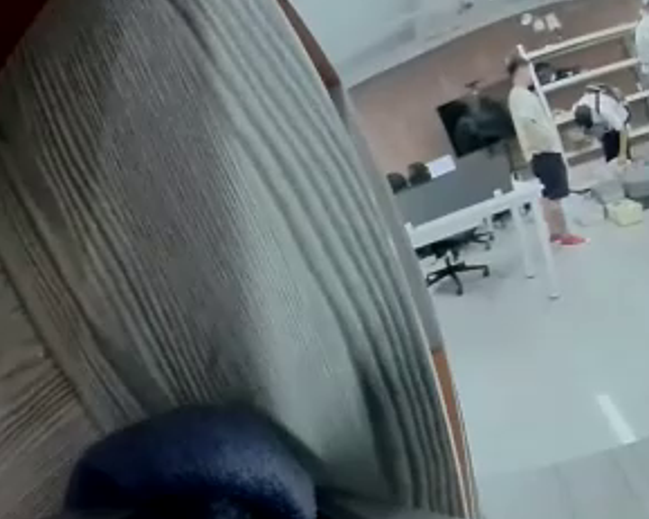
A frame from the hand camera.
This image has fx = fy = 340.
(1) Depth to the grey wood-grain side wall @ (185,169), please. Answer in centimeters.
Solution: 7.6 centimeters
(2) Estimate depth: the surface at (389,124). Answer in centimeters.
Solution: 437.7 centimeters
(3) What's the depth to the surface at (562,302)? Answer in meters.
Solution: 2.157 meters
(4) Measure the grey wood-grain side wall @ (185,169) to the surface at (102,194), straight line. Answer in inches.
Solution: 1.1 inches
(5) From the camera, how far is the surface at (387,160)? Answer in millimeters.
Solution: 4476 millimeters
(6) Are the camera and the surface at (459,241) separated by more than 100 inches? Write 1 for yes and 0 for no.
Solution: 1
